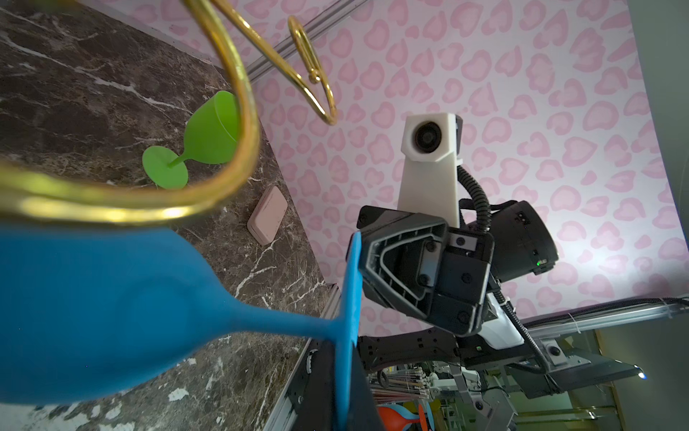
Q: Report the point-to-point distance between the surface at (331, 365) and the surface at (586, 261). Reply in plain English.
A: approx 92.9 centimeters
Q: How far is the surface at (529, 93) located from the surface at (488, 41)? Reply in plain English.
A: About 16.4 centimeters.
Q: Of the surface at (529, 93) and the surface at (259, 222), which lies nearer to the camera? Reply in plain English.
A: The surface at (259, 222), by the look of it.
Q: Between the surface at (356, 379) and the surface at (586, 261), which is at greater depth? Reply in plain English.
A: The surface at (586, 261) is deeper.
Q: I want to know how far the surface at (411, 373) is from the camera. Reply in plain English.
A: It's roughly 81.1 centimeters from the lens.
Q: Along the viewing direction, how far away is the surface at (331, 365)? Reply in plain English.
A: Roughly 7.7 centimeters from the viewpoint.
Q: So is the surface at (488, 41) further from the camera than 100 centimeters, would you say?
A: No
